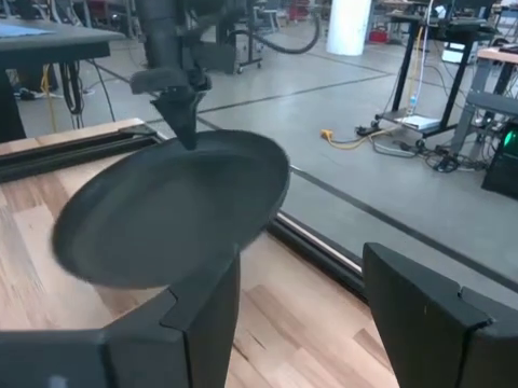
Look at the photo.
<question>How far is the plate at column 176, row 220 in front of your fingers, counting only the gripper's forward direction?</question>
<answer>Looks like 25.6 centimeters.</answer>
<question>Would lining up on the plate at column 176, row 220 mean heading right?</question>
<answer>No.</answer>
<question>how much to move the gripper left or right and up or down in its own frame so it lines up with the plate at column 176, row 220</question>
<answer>Move 11.3 centimeters to the left and 10.4 centimeters down.</answer>
